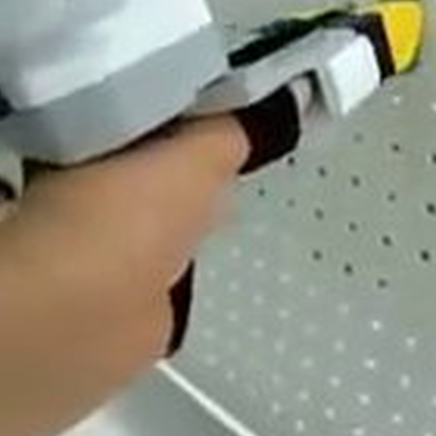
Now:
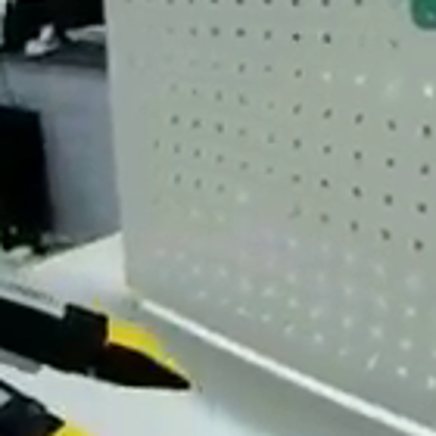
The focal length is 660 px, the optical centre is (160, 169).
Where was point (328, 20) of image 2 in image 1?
hidden
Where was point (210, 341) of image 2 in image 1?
[185, 389]
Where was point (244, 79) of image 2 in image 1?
hidden
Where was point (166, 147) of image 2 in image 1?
hidden
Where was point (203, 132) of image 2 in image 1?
hidden
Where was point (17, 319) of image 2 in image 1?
moved
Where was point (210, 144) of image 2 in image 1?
hidden
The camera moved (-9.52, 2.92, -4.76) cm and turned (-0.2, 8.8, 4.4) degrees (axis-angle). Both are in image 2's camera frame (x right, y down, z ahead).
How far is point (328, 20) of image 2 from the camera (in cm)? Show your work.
Match in image 1: hidden, so can't triangulate
Depth: about 42.4 cm
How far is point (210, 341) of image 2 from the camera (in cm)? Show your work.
Match in image 1: (185, 389)
Lens distortion: too large to triangulate
Depth: about 59.5 cm
